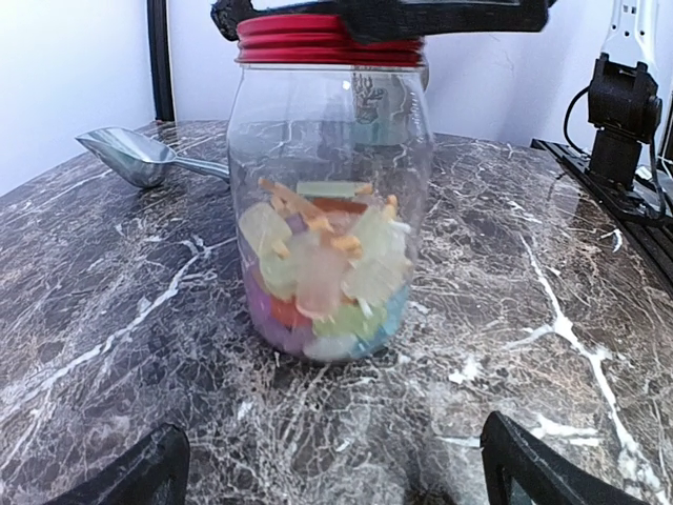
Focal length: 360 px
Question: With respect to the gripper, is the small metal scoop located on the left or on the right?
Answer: Left.

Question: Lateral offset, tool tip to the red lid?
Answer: 0.6cm left.

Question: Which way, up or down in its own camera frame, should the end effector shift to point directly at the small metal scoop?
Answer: Up.

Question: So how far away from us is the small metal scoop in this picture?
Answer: About 29.0cm.

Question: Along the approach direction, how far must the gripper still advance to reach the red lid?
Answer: About 3.5cm.

